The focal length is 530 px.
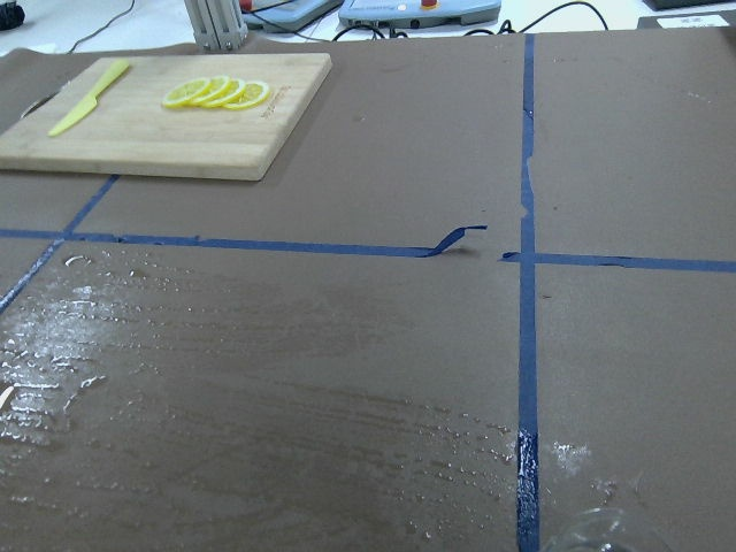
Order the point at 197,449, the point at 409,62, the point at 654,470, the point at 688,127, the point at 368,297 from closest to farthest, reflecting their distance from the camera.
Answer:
1. the point at 654,470
2. the point at 197,449
3. the point at 368,297
4. the point at 688,127
5. the point at 409,62

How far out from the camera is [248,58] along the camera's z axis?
65.8cm

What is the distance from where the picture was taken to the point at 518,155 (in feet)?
1.560

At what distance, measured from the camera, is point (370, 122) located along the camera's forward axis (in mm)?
548

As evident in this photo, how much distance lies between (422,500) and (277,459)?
0.083 metres

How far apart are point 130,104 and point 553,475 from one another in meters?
0.577

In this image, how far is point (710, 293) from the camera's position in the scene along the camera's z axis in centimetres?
34.1

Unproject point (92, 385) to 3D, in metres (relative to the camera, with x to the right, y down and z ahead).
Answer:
(-0.182, 0.073, 0.349)

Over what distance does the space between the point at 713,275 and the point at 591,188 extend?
0.117 meters

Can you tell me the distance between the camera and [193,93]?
580 mm

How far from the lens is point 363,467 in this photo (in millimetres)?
287

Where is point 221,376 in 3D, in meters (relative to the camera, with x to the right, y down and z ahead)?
(-0.095, 0.066, 0.341)

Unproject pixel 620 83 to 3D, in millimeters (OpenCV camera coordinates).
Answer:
(257, -196, 544)

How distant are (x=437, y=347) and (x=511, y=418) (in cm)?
6.3

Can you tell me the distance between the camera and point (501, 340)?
13.18 inches

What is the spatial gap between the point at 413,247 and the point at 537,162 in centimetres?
14.9

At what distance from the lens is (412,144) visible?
1.674 ft

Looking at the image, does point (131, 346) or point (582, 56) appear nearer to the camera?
point (131, 346)

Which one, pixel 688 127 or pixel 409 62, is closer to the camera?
pixel 688 127

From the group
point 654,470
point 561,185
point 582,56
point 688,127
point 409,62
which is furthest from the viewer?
point 409,62

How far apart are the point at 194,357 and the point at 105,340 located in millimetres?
73

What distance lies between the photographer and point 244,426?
0.314 meters

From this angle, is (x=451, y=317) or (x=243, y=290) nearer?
(x=451, y=317)
